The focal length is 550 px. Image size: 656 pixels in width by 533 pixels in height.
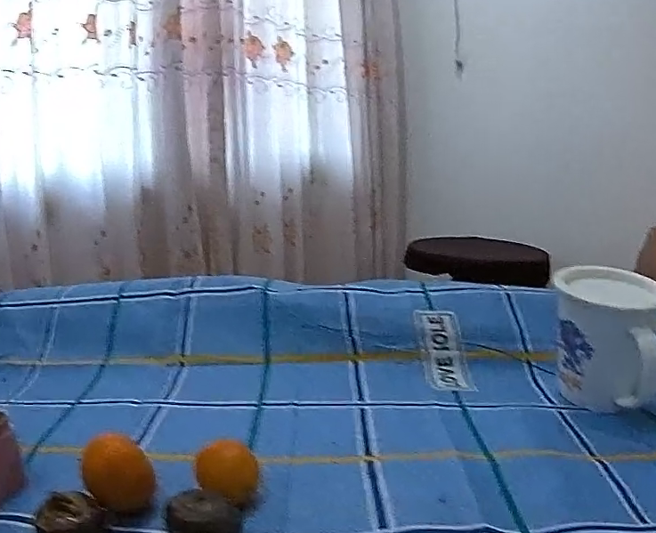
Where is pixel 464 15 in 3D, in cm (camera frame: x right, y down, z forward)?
(66.8, -127.5, 245.9)

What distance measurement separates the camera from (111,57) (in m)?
1.371

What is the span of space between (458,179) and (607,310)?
2346 mm

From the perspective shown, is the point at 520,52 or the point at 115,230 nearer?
the point at 115,230

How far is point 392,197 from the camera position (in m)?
2.601

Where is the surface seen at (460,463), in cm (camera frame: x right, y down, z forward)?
(8.3, 11.7, 31.1)

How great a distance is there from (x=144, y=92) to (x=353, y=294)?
1244mm

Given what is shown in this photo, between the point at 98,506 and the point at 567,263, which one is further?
the point at 567,263

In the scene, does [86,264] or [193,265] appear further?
[193,265]

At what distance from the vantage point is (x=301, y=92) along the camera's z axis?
82.40 inches

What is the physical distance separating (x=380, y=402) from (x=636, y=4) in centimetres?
251.0

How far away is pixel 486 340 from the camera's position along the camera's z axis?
1.556 feet

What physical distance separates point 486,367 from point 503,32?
7.847 ft

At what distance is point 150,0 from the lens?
4.703 feet

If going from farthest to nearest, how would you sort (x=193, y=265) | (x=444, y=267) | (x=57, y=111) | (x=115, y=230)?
1. (x=444, y=267)
2. (x=193, y=265)
3. (x=115, y=230)
4. (x=57, y=111)

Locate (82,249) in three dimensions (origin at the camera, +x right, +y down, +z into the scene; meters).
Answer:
(-0.643, -0.068, 1.351)

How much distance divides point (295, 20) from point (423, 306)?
182.8cm

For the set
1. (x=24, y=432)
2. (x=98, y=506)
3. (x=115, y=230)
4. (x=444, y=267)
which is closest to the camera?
(x=98, y=506)

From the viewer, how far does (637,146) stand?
7.047 feet

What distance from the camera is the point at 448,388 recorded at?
16.91 inches

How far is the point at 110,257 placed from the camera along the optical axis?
1.413 meters

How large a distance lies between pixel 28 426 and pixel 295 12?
78.00 inches

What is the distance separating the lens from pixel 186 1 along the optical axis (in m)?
1.471
